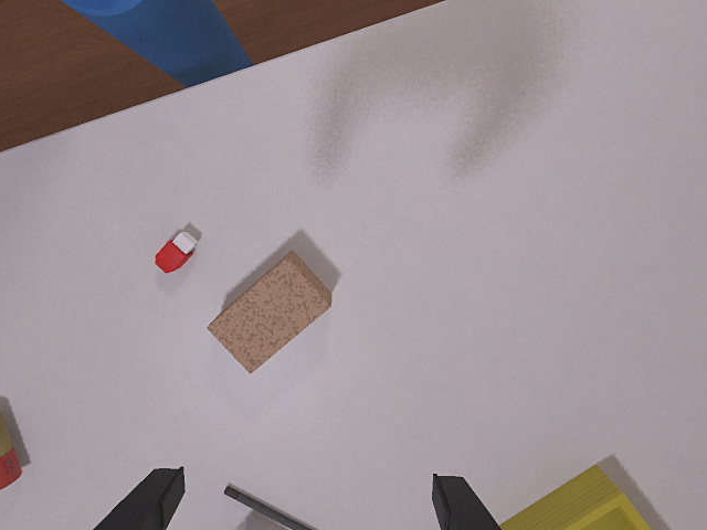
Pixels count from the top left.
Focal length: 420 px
Quick check: how far is the box at <271, 311> from the plug at <176, 253>?
Answer: 87 millimeters
From this vantage point, how far off is the pen at <264, 509>?
Answer: 366 millimeters
Can you tell if the point at <679, 505> is closer to the camera than the box at <271, 311>? Reply YES or NO.
Answer: NO
how far the point at <679, 505> from the pen at <264, 509>
Answer: 364 millimeters
What's the camera's distance to the plug at <176, 253>?
Answer: 310 millimeters
distance from the point at <162, 358> to the point at <162, 163>?
Answer: 160 millimeters
How far into the scene is the point at <162, 163>, counting from the camera?
Answer: 316 millimeters
Now find how far the point at <83, 207> is from the point at <297, 139>.
Answer: 179 millimeters
